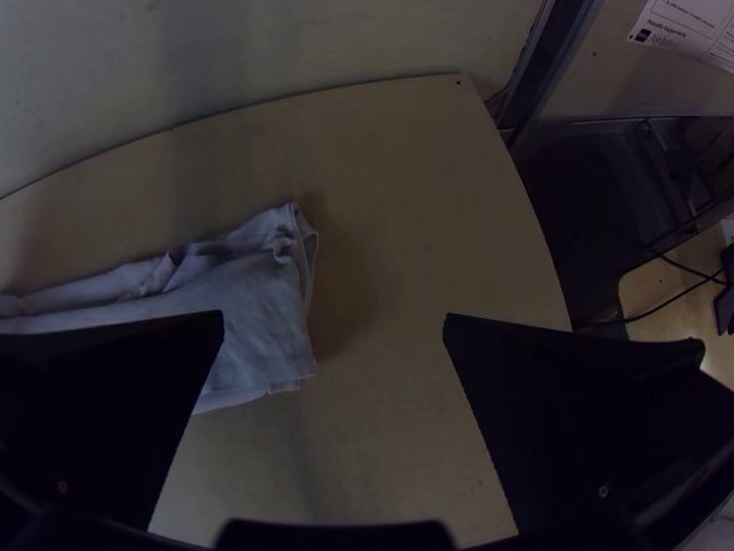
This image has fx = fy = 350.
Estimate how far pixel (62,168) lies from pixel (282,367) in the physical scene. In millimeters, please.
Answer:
501 millimeters
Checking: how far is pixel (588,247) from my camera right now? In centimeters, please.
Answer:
134.9 centimeters from the camera.
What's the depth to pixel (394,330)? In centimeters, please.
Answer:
Depth: 35.0 centimeters.
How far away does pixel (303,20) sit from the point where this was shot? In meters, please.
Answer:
Maybe 0.314 meters.
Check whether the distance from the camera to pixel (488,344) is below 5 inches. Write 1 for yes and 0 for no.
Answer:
1
